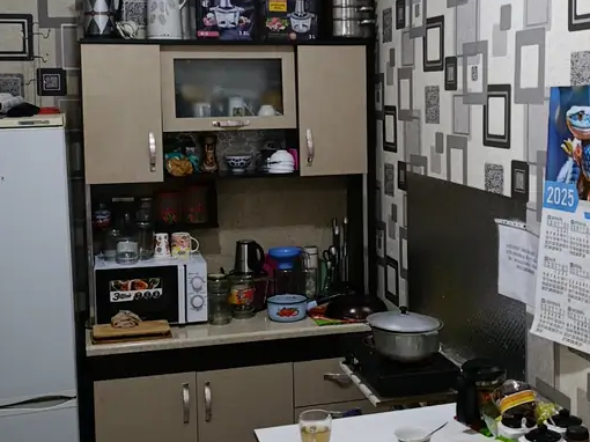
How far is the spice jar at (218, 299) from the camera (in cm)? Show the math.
Edges: (219, 274), (220, 325)
True size ≈ 21.0 cm
Size in pixels = sqrt((220 - 219)^2 + (325 - 274)^2) = 51 px
Focal length ≈ 920 px
Distance from the camera = focal length * true size / size in pixels = 920 * 21.0 / 51 = 378.8 cm
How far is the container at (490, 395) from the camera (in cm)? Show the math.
Edges: (490, 364), (490, 418)
True size ≈ 16.2 cm
Size in pixels = 418 - 364 = 54 px
Distance from the camera = focal length * true size / size in pixels = 920 * 16.2 / 54 = 276.0 cm
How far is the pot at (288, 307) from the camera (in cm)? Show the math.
Edges: (266, 303), (316, 303)
True size ≈ 20.6 cm
Size in pixels = 316 - 266 = 50 px
Distance from the camera = focal length * true size / size in pixels = 920 * 20.6 / 50 = 379.0 cm
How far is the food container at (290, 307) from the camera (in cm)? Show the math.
Edges: (266, 301), (315, 303)
True size ≈ 20.2 cm
Size in pixels = sqrt((315 - 266)^2 + (303 - 301)^2) = 49 px
Distance from the camera = focal length * true size / size in pixels = 920 * 20.2 / 49 = 379.3 cm
